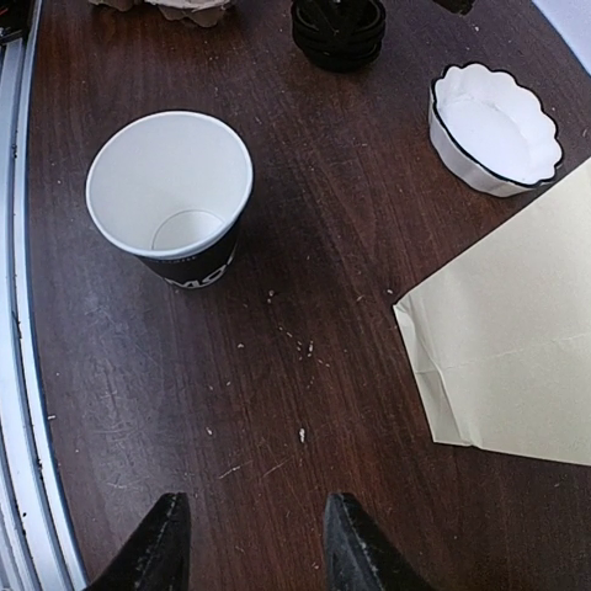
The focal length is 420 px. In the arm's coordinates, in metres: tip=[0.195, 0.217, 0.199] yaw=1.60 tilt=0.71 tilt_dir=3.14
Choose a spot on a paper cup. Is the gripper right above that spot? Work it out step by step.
Paper cup: pixel (168, 187)
Spot straight below the gripper: (249, 453)
Offset right in the picture ~ -0.054 m
Offset up in the picture ~ 0.179 m
Picture right, in the arm's axes = (cos(yaw), sin(yaw)) = (cos(1.60), sin(1.60)) = (-0.029, 1.000)
Picture up, in the arm's axes = (-sin(yaw), cos(yaw)) = (-1.000, -0.029)
Move = offset right * picture right + offset up * picture up = -0.054 * (-0.029, 1.000) + 0.179 * (-1.000, -0.029) = (-0.177, -0.059) m
New position = tip + move = (0.195, 0.217) + (-0.177, -0.059) = (0.018, 0.158) m
Distance to move = sqrt((-0.177)**2 + (-0.059)**2) = 0.187 m
Lined up (within 0.02 m)? 0.187 >= 0.02, so no
